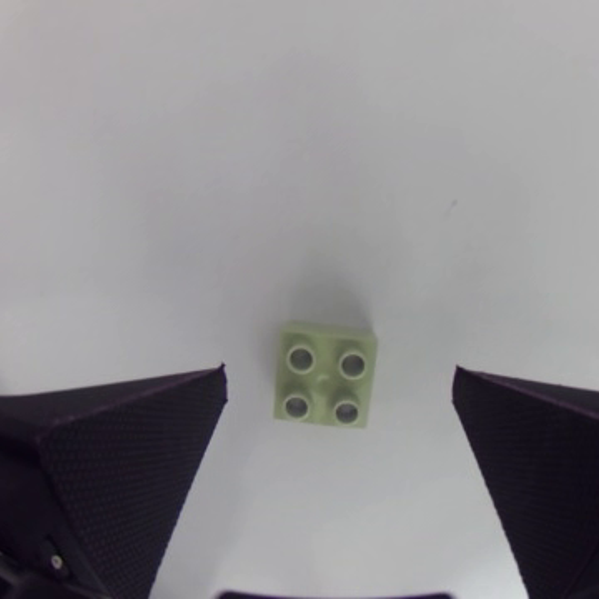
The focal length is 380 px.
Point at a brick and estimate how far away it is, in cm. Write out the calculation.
Location: (328, 376)
Edges: (278, 370), (372, 379)
Apparent span = sqrt((372 - 278)**2 + (379 - 370)**2) = 94 px
Real span ~ 3.1 cm
Depth = focal length * real span / apparent span = 380 * 3.1 / 94 = 12.5 cm
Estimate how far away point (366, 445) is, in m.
0.142
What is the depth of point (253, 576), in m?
0.145
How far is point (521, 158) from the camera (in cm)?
13.7
